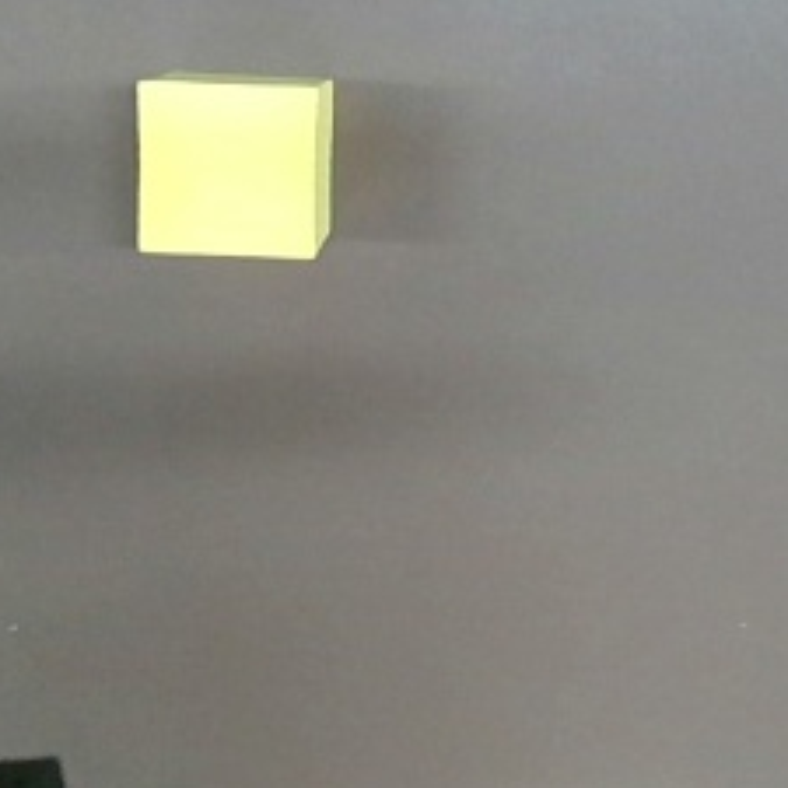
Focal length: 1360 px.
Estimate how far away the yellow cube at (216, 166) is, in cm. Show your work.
Physical size ≈ 6.4 cm
Endpoints: (141, 166), (330, 166)
Size in pixels = 330 - 141 = 189 px
Distance = focal length × physical size / size in pixels = 1360 × 6.4 / 189 = 46.1 cm
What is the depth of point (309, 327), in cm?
54.1
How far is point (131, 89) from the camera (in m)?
0.52
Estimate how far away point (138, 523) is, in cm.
55.4
